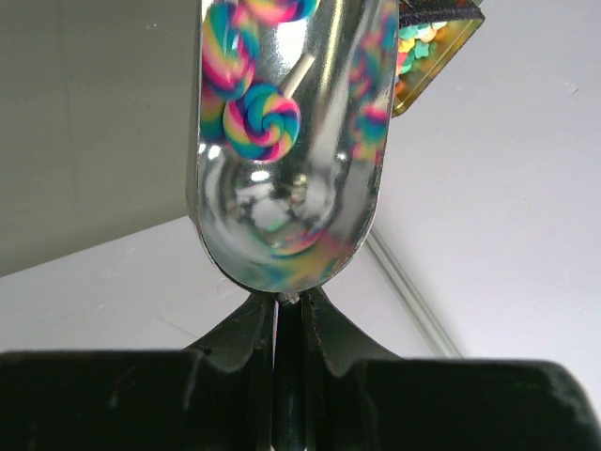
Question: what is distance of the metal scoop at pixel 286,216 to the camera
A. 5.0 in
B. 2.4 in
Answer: A.

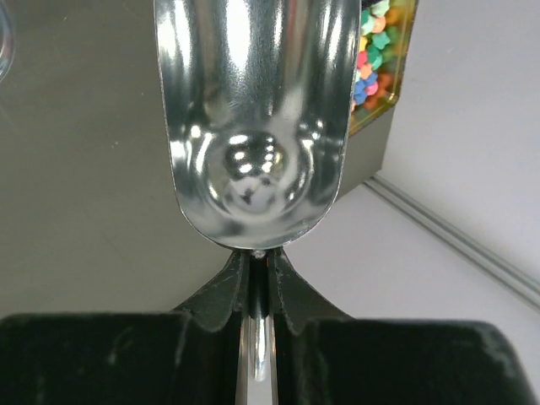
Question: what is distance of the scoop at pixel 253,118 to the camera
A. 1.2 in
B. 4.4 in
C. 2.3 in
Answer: B.

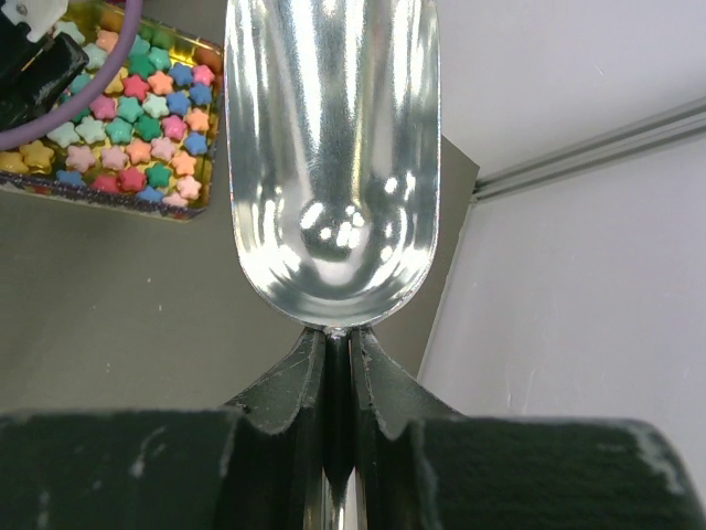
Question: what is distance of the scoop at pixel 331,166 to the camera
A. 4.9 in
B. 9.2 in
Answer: A.

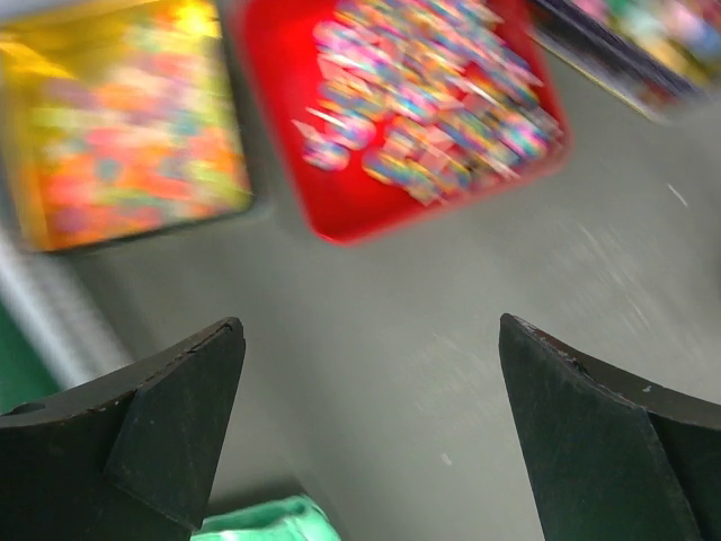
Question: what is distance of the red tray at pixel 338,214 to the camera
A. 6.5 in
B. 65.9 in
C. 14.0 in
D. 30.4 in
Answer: C.

